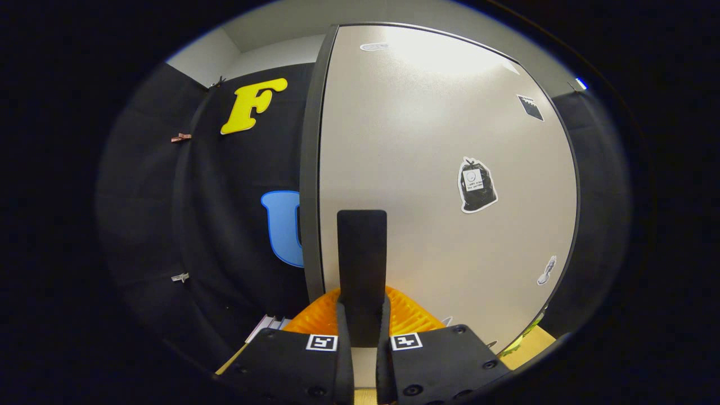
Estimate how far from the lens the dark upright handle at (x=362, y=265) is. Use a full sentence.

From the viewpoint of this photo, the dark upright handle at (x=362, y=265) is 10.5 centimeters away.

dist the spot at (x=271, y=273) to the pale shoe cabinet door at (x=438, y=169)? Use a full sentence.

The direct distance between the spot at (x=271, y=273) and the pale shoe cabinet door at (x=438, y=169) works out to 65.4 centimeters.

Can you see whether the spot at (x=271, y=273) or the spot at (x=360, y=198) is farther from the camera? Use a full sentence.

Of the spot at (x=271, y=273) and the spot at (x=360, y=198), the more remote from the camera is the spot at (x=271, y=273).

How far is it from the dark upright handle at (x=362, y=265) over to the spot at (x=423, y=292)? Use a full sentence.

The estimated distance from the spot at (x=423, y=292) to the dark upright handle at (x=362, y=265) is 8.6 centimeters.

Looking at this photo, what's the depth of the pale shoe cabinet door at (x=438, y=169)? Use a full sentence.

From the lens, the pale shoe cabinet door at (x=438, y=169) is about 14.2 centimeters away.

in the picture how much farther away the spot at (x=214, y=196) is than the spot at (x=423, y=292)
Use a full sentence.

Depth-wise, the spot at (x=214, y=196) exceeds the spot at (x=423, y=292) by 38.9 centimeters.

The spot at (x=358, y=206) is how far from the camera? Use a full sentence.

The depth of the spot at (x=358, y=206) is 14.4 centimeters.

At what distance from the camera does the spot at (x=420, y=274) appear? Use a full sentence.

Looking through the camera, the spot at (x=420, y=274) is about 14.7 centimeters away.

